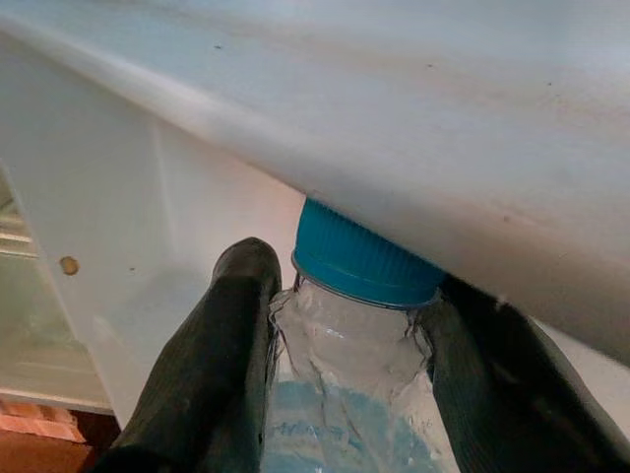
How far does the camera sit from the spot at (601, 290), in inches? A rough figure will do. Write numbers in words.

Three inches

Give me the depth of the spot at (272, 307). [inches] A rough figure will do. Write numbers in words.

Three inches

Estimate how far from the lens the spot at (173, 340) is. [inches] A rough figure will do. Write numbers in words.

Three inches

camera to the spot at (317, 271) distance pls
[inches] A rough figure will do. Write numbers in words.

Three inches

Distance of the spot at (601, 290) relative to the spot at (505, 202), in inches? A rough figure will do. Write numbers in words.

One inch

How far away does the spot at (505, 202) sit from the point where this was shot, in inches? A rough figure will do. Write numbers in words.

Three inches

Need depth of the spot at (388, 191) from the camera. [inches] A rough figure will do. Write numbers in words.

Three inches

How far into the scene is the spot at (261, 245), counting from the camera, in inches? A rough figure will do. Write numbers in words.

Three inches

